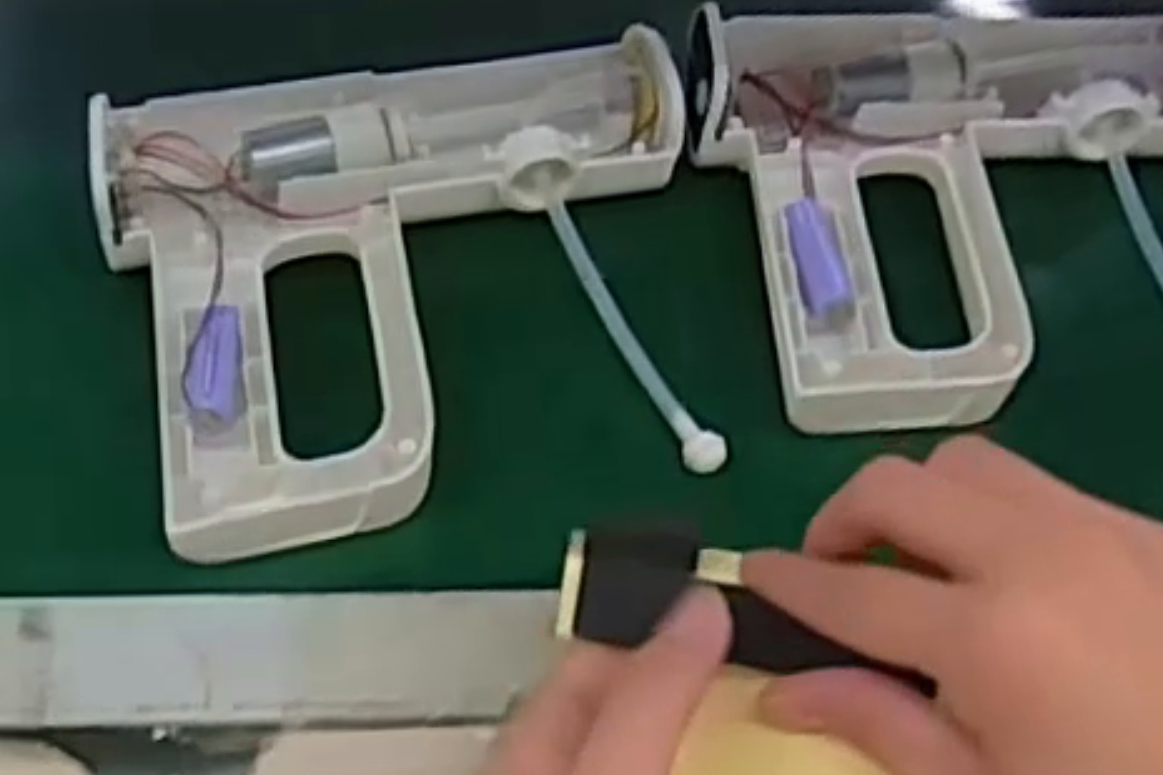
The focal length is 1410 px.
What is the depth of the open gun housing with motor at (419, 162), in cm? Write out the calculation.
Opposite edges: (94, 214), (685, 134)
Physical size: about 20.7 cm
Apparent size = sqrt((685 - 94)^2 + (214 - 134)^2) = 596 px
Distance from the camera = focal length * physical size / apparent size = 1410 * 20.7 / 596 = 49.0 cm
